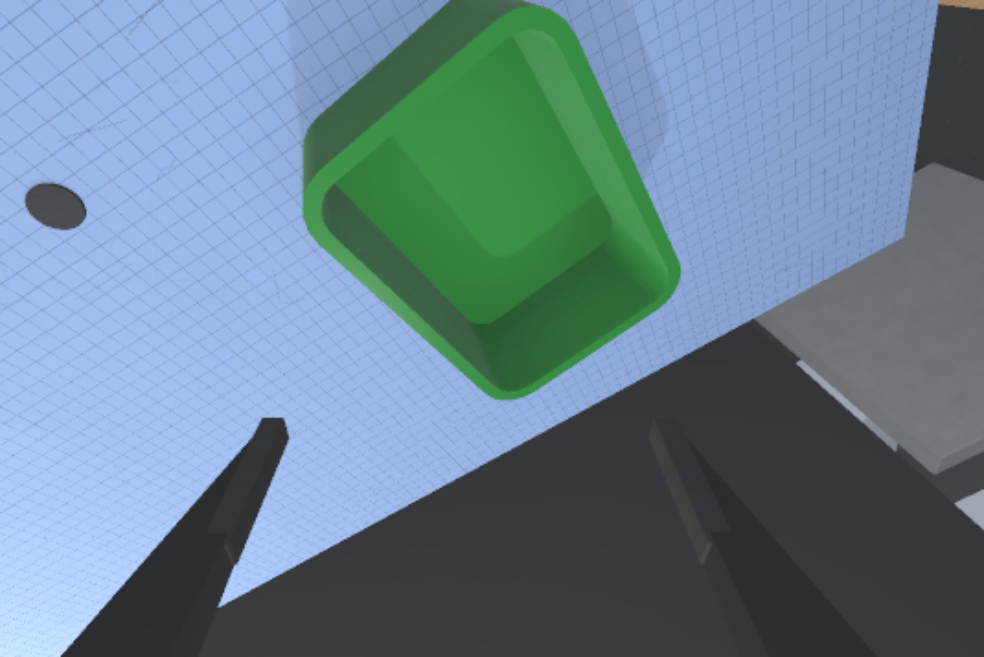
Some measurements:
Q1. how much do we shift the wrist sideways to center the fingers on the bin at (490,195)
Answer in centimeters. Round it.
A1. Right by 1 centimeter

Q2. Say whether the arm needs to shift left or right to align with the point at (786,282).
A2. Right

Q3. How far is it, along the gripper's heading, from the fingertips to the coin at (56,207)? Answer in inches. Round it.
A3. Approximately 4 inches

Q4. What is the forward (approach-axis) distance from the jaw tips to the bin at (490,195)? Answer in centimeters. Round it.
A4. Approximately 15 centimeters

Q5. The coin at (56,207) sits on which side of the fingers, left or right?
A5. Left

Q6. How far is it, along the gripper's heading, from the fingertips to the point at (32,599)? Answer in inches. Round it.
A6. Approximately 4 inches

